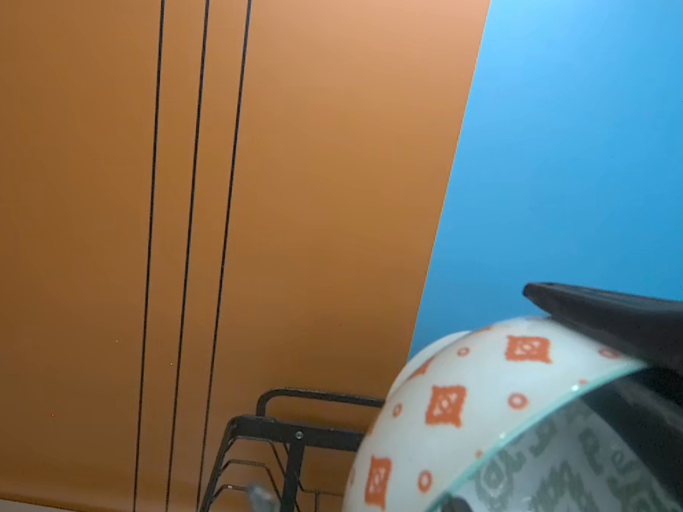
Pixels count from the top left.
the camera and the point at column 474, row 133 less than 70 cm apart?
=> Yes
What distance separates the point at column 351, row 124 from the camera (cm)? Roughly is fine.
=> 46 cm
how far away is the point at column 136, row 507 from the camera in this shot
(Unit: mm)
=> 615 mm
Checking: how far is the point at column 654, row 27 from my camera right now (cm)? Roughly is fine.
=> 42 cm
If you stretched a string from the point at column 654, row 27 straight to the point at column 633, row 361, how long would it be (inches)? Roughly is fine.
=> 17 in
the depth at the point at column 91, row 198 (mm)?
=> 493 mm
